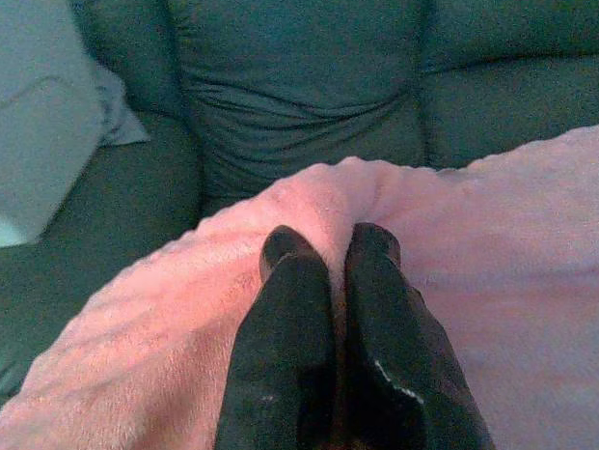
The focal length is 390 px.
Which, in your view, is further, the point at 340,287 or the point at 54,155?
the point at 54,155

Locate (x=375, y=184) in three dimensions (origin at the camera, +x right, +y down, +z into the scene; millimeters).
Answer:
(24, -12, 121)

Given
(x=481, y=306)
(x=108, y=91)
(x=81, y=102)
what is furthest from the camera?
(x=108, y=91)

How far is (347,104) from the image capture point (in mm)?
758

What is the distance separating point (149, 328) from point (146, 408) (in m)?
0.040

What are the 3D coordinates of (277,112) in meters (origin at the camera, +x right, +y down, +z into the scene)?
(-0.042, -0.211, 0.731)

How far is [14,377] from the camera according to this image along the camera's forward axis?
319mm

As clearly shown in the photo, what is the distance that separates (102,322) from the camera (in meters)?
0.132

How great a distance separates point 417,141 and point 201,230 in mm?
775

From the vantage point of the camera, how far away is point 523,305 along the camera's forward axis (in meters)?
0.100

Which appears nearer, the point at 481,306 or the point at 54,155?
the point at 481,306

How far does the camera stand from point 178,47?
720 mm

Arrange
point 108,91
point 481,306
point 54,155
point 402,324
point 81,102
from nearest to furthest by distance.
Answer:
point 402,324 < point 481,306 < point 54,155 < point 81,102 < point 108,91

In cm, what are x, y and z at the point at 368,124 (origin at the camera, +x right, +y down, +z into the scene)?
(14.1, -20.5, 78.8)

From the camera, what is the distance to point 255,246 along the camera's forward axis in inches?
4.51

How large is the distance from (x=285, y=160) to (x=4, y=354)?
538 mm

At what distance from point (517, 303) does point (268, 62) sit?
68.9 cm

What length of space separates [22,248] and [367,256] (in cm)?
43.1

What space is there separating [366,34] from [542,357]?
29.44 inches

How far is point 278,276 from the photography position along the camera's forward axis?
0.072 metres

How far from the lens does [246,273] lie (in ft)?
0.354

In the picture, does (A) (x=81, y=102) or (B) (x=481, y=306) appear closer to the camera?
(B) (x=481, y=306)

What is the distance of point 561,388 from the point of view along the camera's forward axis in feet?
0.263
